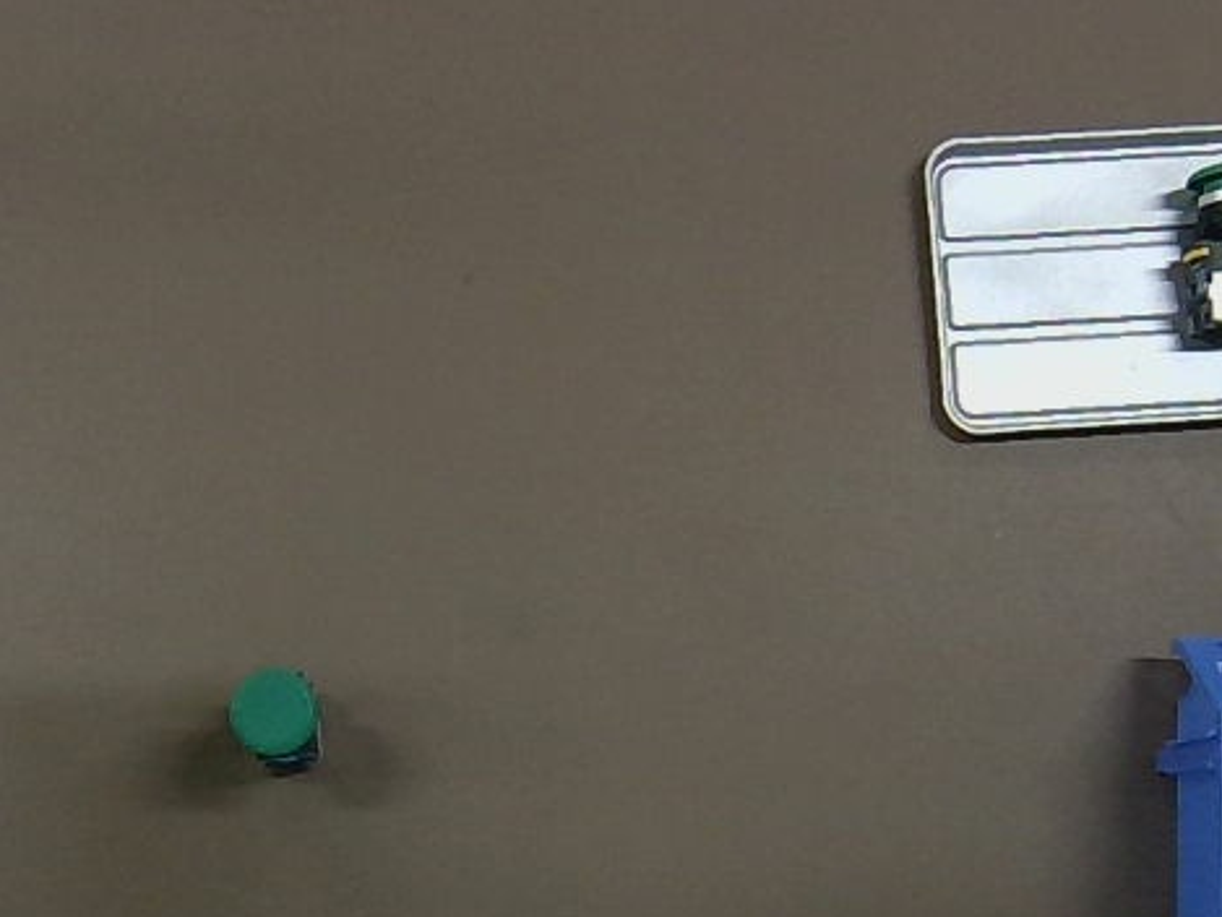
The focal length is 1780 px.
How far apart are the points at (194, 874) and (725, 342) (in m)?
0.364
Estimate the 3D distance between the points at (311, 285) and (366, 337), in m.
0.038
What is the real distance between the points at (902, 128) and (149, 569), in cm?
42.9
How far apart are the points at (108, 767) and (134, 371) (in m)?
0.194
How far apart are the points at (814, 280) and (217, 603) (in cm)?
33.2
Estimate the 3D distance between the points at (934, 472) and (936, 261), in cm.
10.7
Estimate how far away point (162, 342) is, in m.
0.872
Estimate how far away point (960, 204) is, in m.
0.877
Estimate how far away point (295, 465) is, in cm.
86.3
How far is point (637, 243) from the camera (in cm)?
87.6
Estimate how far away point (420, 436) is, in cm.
86.9
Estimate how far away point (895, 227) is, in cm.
87.7
